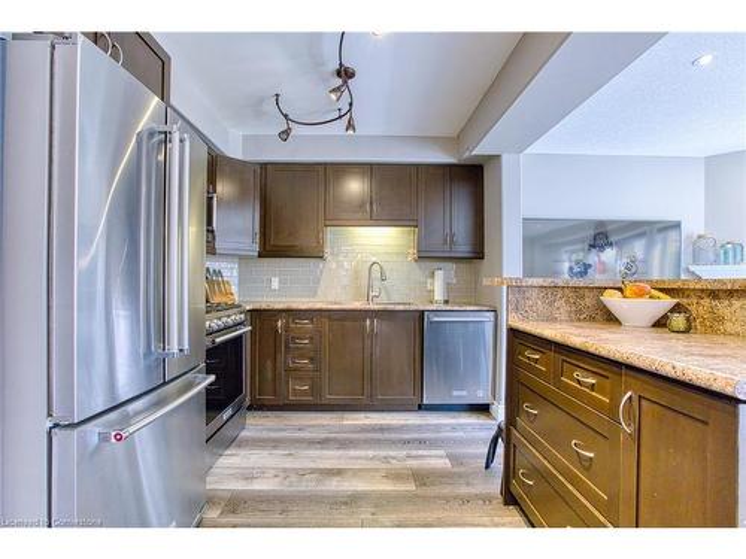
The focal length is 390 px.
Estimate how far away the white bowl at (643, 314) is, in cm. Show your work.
Opposite edges: (601, 301), (676, 303)
Actual span ≈ 32.5 cm
Apparent span = √((676 − 601)² + (303 − 301)²) = 75 px
Depth = focal length × actual span ÷ apparent span = 390 × 32.5 ÷ 75 = 169.0 cm
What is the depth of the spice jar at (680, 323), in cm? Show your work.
Opposite edges: (666, 322), (691, 322)
Actual span ≈ 9.9 cm
Apparent span = 691 − 666 = 25 px
Depth = focal length × actual span ÷ apparent span = 390 × 9.9 ÷ 25 = 154.4 cm
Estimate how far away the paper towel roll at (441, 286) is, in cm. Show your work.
Opposite edges: (438, 268), (440, 304)
Actual span ≈ 35.7 cm
Apparent span = √((440 − 438)² + (304 − 268)²) = 36 px
Depth = focal length × actual span ÷ apparent span = 390 × 35.7 ÷ 36 = 386.8 cm
